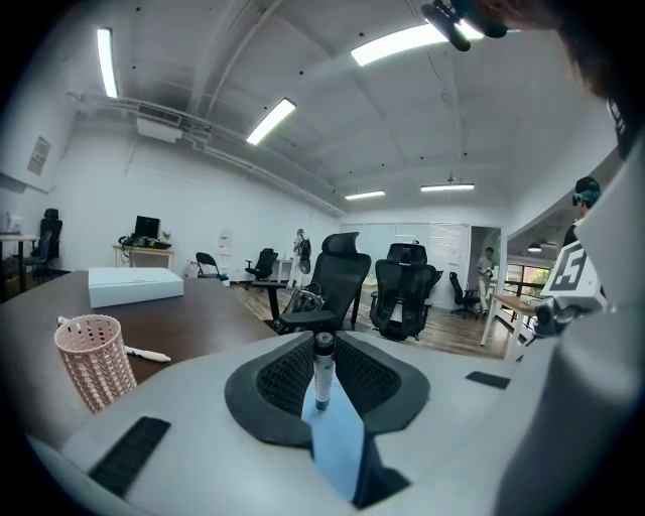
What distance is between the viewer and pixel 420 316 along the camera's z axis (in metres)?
1.221

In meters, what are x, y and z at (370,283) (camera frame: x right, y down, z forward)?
(0.596, 0.330, 1.881)

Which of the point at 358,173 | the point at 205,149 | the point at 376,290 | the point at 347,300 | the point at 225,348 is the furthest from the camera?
the point at 358,173

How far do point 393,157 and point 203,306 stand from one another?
4.718 metres

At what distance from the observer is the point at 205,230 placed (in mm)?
2761

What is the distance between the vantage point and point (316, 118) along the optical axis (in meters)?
2.528

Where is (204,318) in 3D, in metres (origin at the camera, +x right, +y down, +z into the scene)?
(-0.327, 0.168, 0.338)

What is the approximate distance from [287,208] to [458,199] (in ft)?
17.281

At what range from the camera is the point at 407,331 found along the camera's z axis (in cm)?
119.0

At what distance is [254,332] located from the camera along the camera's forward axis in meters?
0.342

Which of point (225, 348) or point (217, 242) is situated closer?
point (225, 348)

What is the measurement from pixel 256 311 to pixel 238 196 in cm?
278.5

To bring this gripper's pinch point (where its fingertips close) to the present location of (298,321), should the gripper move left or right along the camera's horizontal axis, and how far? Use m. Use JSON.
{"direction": "left", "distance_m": 0.098}

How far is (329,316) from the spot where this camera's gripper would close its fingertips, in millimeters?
536

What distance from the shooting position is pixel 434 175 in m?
3.616

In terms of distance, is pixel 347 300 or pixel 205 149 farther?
pixel 205 149

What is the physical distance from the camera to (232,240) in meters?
3.240

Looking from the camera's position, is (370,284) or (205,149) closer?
(370,284)

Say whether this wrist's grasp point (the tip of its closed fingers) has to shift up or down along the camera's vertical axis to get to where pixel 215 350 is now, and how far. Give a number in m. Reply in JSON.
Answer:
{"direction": "down", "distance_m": 0.129}

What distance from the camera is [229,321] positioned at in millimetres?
361

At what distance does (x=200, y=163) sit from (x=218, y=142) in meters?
0.619

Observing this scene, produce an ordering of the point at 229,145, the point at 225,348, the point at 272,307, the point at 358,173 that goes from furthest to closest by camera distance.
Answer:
the point at 358,173
the point at 229,145
the point at 272,307
the point at 225,348

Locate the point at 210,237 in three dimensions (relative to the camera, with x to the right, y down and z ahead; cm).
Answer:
(-246.6, -44.8, 285.0)

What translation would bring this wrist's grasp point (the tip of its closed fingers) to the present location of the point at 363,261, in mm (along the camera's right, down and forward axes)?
(221, -32, 754)

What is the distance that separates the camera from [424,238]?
4.170 meters

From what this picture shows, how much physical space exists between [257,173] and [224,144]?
1.059 meters

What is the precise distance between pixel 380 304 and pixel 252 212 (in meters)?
3.612
